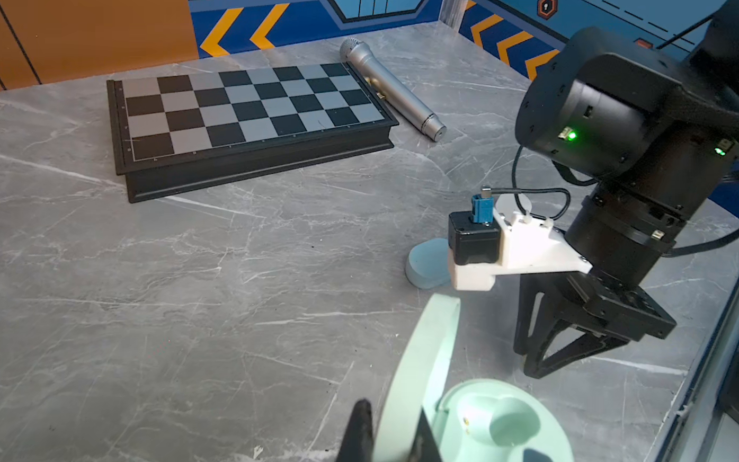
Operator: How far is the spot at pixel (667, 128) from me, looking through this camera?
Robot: Close to 20.4 centimeters.
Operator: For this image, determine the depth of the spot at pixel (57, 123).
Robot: 42.9 centimeters or so.
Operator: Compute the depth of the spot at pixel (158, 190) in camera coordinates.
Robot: It's about 38.5 centimeters away.
